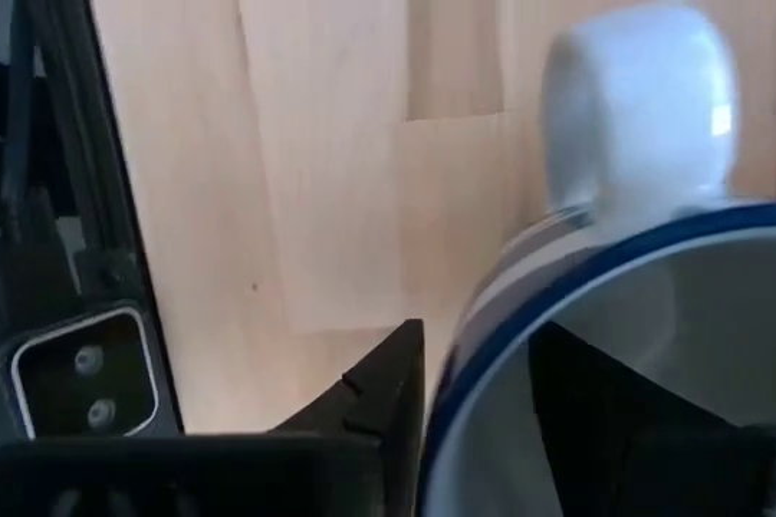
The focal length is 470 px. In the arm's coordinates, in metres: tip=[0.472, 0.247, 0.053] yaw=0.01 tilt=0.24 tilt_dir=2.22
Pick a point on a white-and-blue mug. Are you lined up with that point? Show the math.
White-and-blue mug: pixel (722, 289)
Going straight down, the gripper lands at: (480, 337)
Error right in the picture ≈ 0.061 m
Error up in the picture ≈ 0.008 m
Picture right, in the arm's axes = (cos(yaw), sin(yaw)) = (cos(0.01), sin(0.01)) = (1.000, 0.010)
Picture up, in the arm's axes = (-sin(yaw), cos(yaw)) = (-0.010, 1.000)
Move = error right × picture right + error up × picture up = 0.061 × (1.000, 0.010) + 0.008 × (-0.010, 1.000) = (0.061, 0.009) m
New position = tip + move = (0.472, 0.247) + (0.061, 0.009) = (0.533, 0.256) m
Distance to move = √(0.061² + 0.009²) = 0.062 m
Lined up (within 0.02 m)? 0.062 ≥ 0.02, so no
